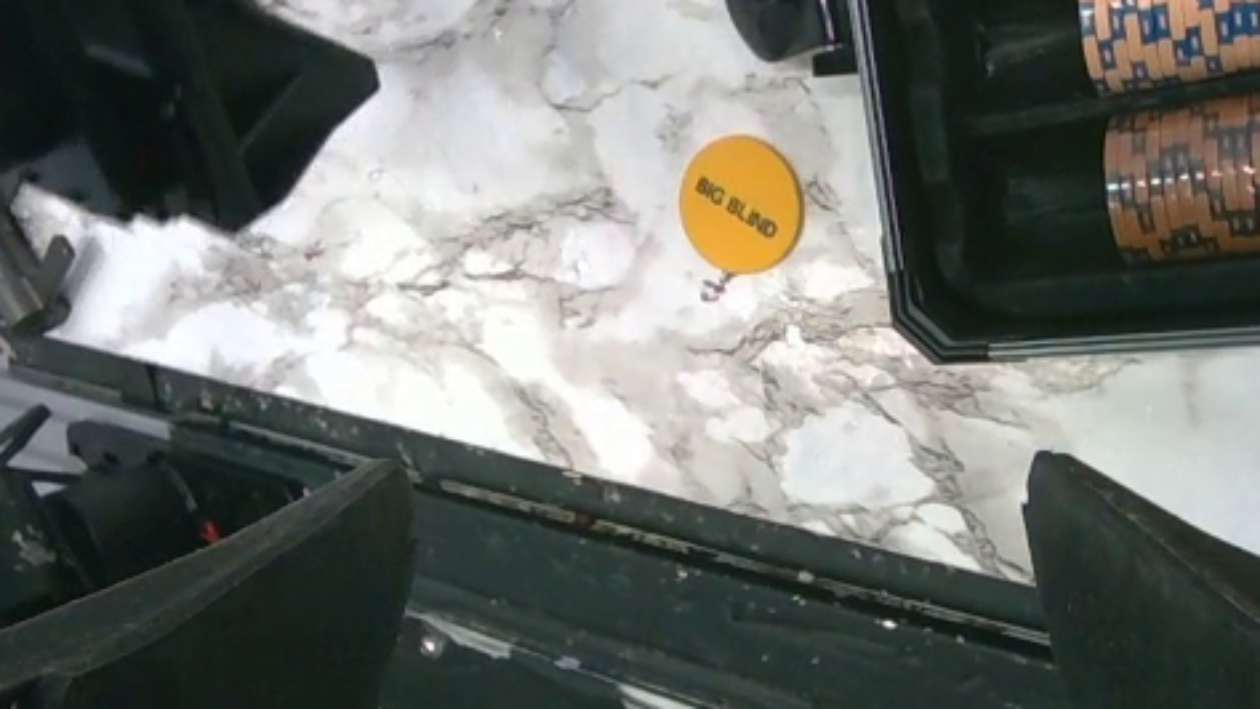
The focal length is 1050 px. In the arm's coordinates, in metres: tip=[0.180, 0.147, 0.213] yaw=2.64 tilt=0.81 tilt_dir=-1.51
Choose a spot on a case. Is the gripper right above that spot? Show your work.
Case: at (851, 41)
Going straight down, the gripper lands at: (1030, 300)
Error right in the picture ≈ -0.049 m
Error up in the picture ≈ 0.070 m
Picture right, in the arm's axes = (cos(yaw), sin(yaw)) = (cos(2.64), sin(2.64)) = (-0.877, 0.481)
Picture up, in the arm's axes = (-sin(yaw), cos(yaw)) = (-0.481, -0.877)
Move = error right × picture right + error up × picture up = -0.049 × (-0.877, 0.481) + 0.070 × (-0.481, -0.877) = (0.009, -0.085) m
New position = tip + move = (0.180, 0.147) + (0.009, -0.085) = (0.189, 0.062) m
Length of the move = √(0.009² + (-0.085)²) = 0.085 m
Lined up (within 0.02 m)? 0.085 ≥ 0.02, so no
